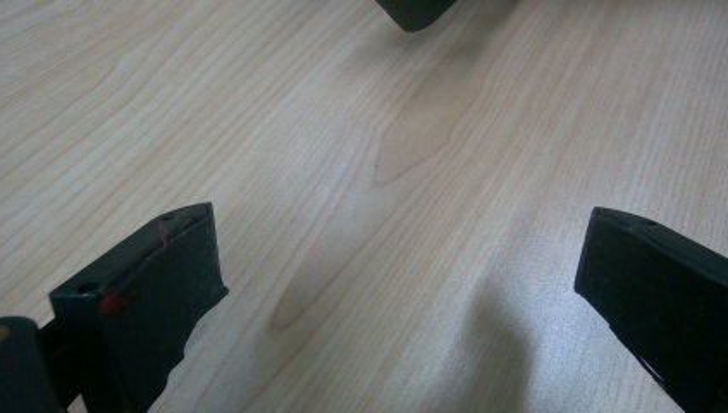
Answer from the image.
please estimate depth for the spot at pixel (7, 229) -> 12.8 centimeters
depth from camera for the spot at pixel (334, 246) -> 12.5 centimeters
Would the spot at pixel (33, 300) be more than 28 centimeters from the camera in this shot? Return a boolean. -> False
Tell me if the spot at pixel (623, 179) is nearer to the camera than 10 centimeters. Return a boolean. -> False
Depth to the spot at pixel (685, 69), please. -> 16.1 centimeters
